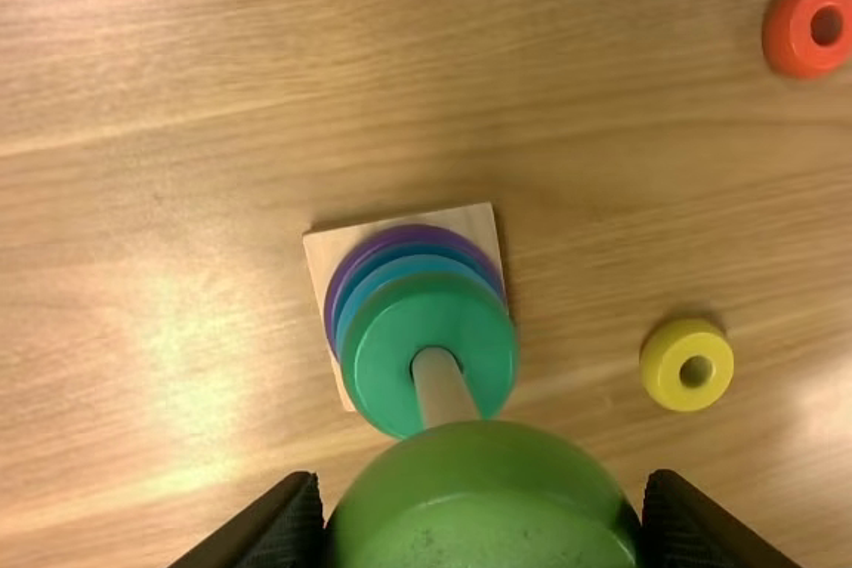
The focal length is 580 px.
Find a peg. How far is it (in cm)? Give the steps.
Position in the image: (441, 391)
Opposite edges: (415, 392), (463, 381)
Size in the image = √((463 - 415)² + (392 - 381)²) = 49 px
Real size ≈ 1.4 cm
Distance from the camera = focal length · real size / size in the image = 580 · 1.4 / 49 = 16.6 cm
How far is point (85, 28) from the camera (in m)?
0.227
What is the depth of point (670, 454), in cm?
33.1
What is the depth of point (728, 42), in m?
0.277
